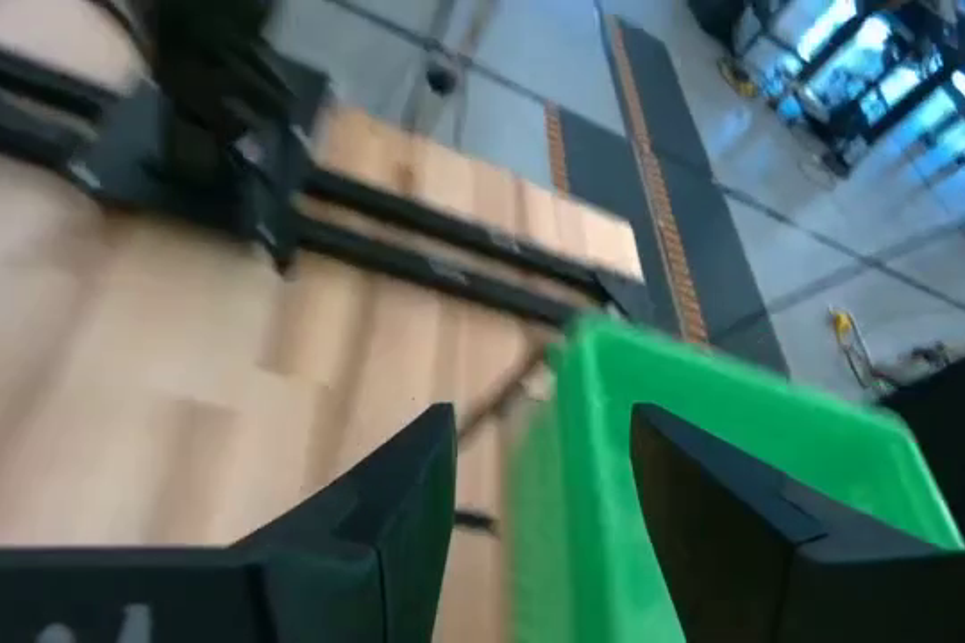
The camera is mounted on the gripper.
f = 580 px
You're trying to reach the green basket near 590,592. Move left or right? right
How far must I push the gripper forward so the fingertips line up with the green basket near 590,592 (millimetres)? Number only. 10
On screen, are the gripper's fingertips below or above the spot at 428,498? above
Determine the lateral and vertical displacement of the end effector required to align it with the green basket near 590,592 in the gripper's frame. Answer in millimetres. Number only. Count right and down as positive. [12, 52]
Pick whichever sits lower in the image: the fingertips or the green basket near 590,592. the green basket near 590,592
